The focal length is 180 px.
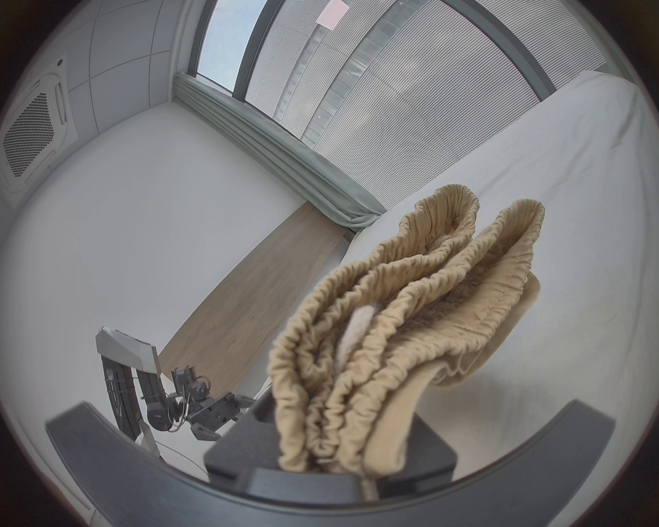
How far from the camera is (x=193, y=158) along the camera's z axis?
1.06m

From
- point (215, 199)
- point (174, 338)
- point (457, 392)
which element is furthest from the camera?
point (215, 199)

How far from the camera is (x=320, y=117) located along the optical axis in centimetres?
101.5

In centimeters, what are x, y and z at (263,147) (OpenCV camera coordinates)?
(-48.9, -87.6, 114.5)

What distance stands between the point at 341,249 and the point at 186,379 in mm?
1189

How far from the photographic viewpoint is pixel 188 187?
96.8 cm

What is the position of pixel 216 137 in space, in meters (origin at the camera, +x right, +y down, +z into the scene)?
(-1.017, -1.148, 1.226)

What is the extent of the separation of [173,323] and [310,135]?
147.5 cm

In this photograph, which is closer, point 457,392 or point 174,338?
point 457,392

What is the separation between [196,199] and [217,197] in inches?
5.75

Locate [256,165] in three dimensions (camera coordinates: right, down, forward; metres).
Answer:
(-0.609, -0.823, 1.315)

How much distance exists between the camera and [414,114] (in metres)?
0.78

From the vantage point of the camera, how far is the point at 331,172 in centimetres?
114.5

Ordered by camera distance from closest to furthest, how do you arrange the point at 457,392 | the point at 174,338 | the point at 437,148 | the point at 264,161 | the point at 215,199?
the point at 457,392, the point at 174,338, the point at 437,148, the point at 215,199, the point at 264,161

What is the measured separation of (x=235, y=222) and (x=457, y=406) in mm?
1270

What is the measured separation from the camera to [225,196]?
42.76 inches

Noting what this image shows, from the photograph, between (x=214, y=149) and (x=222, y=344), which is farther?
(x=214, y=149)

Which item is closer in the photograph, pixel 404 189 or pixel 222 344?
pixel 222 344

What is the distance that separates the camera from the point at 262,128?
105.9cm

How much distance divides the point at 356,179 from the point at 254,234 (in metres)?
0.82

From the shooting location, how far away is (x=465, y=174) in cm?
57.9

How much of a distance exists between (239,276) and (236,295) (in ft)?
0.36

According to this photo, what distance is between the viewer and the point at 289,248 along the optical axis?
1.12 metres
